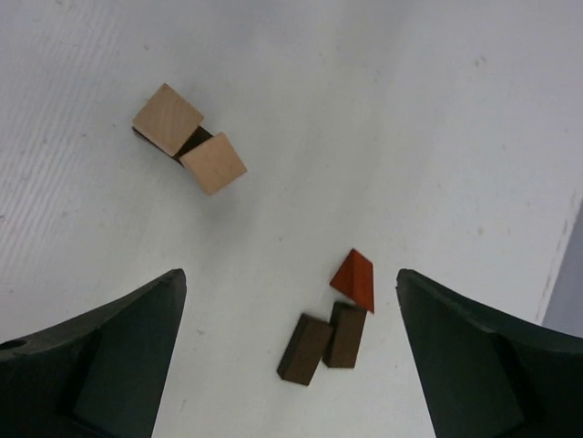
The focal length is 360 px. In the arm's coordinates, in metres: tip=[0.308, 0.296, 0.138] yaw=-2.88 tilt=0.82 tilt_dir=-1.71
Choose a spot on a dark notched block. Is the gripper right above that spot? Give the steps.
Dark notched block: pixel (312, 332)
Where the gripper would land: (223, 223)
Offset right in the picture ≈ 0.074 m
Offset up in the picture ≈ -0.099 m
Picture right, in the arm's axes = (cos(yaw), sin(yaw)) = (cos(-2.88), sin(-2.88)) = (-0.966, -0.259)
Picture up, in the arm's axes = (-sin(yaw), cos(yaw)) = (0.259, -0.966)
Move = offset right × picture right + offset up × picture up = 0.074 × (-0.966, -0.259) + (-0.099) × (0.259, -0.966) = (-0.097, 0.076) m
New position = tip + move = (0.308, 0.296) + (-0.097, 0.076) = (0.211, 0.372) m
Length of the move = √((-0.097)² + 0.076²) = 0.123 m
Lined up (within 0.02 m)? 0.123 ≥ 0.02, so no
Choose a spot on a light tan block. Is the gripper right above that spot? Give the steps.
Light tan block: pixel (168, 119)
Where the gripper would land: (223, 223)
Offset right in the picture ≈ -0.041 m
Offset up in the picture ≈ 0.070 m
Picture right, in the arm's axes = (cos(yaw), sin(yaw)) = (cos(-2.88), sin(-2.88)) = (-0.966, -0.259)
Picture up, in the arm's axes = (-sin(yaw), cos(yaw)) = (0.259, -0.966)
Move = offset right × picture right + offset up × picture up = -0.041 × (-0.966, -0.259) + 0.070 × (0.259, -0.966) = (0.058, -0.057) m
New position = tip + move = (0.308, 0.296) + (0.058, -0.057) = (0.366, 0.239) m
Length of the move = √(0.058² + (-0.057)²) = 0.081 m
Lined up (within 0.02 m)? 0.081 ≥ 0.02, so no
